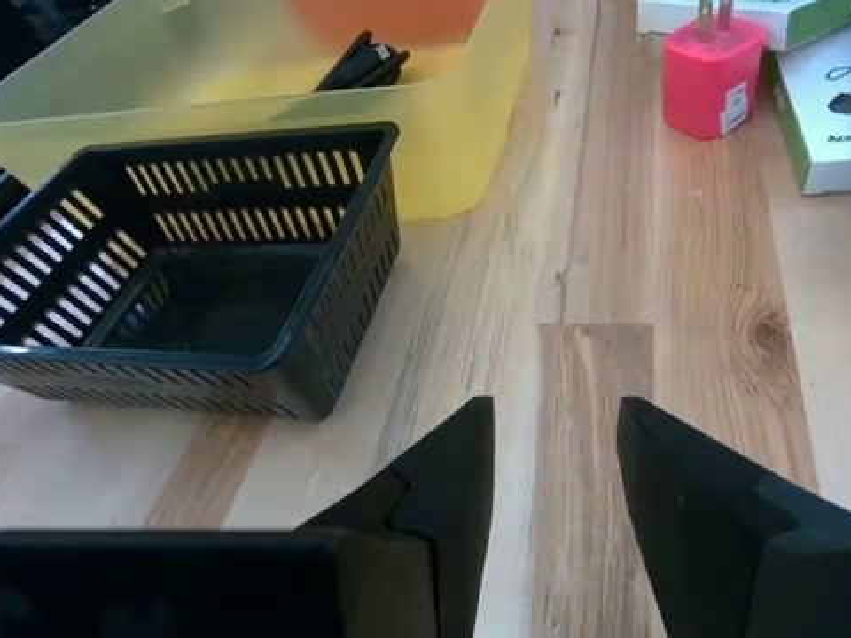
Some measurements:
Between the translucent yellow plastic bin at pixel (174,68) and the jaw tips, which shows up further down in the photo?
In the photo, the jaw tips appear further down.
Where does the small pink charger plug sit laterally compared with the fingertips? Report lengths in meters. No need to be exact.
Looks like 0.07 meters to the right.
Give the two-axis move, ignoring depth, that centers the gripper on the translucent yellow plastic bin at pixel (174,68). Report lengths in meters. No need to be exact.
Roughly 0.23 meters to the left and 0.09 meters up.
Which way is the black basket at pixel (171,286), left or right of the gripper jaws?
Left, I think.
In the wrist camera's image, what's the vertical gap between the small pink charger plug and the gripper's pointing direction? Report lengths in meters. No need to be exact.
Nudge it 0.08 meters up.
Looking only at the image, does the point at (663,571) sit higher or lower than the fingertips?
In the image, the point at (663,571) appears lower than the fingertips.
